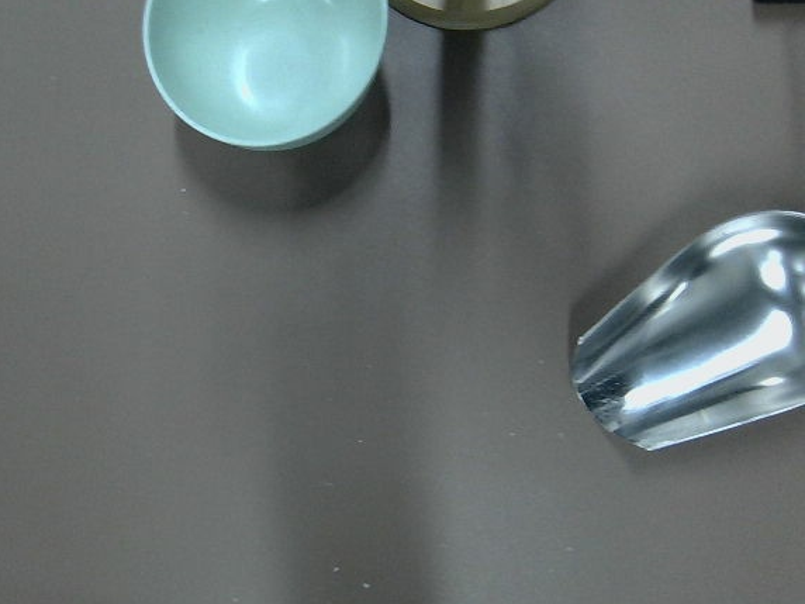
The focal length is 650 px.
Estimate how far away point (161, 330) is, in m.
0.399
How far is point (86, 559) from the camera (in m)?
0.399
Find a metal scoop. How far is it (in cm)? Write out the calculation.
Position in the image: (697, 355)
Opposite edges: (675, 255), (728, 427)
Apparent span = sqrt((728 - 675)^2 + (427 - 255)^2) = 180 px
True span ≈ 9.1 cm
Distance from the camera = focal length * true span / apparent span = 650 * 9.1 / 180 = 32.9 cm
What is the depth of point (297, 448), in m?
0.384
